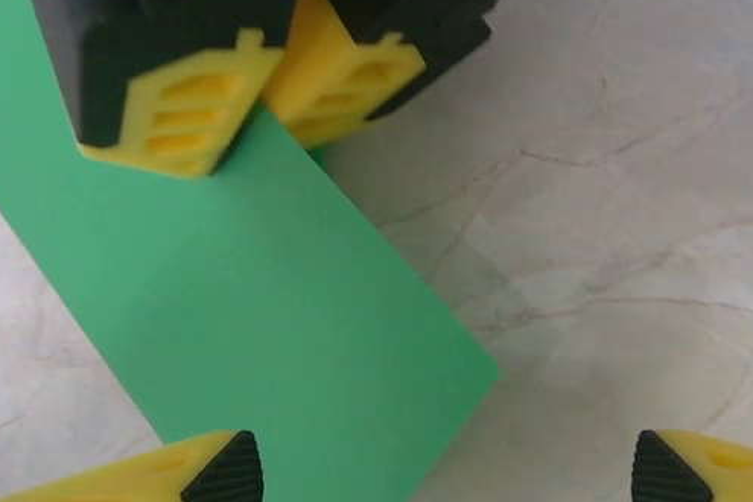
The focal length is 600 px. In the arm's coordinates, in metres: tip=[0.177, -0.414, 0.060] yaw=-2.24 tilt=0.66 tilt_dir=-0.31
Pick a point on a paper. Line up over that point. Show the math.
Paper: at (266, 312)
Spot straight below the gripper: (495, 421)
Error right in the image: about -0.045 m
Error up in the image: about 0.024 m
Image right, in the arm's axes = (cos(yaw), sin(yaw)) = (cos(-2.24), sin(-2.24)) = (-0.620, -0.784)
Image up, in the arm's axes = (-sin(yaw), cos(yaw)) = (0.784, -0.620)
Move = error right * image right + error up * image up = -0.045 * (-0.620, -0.784) + 0.024 * (0.784, -0.620) = (0.047, 0.020) m
New position = tip + move = (0.177, -0.414) + (0.047, 0.020) = (0.224, -0.394) m
Length of the move = sqrt(0.047^2 + 0.020^2) = 0.051 m
Already lined up (within 0.02 m)? 0.051 >= 0.02, so no
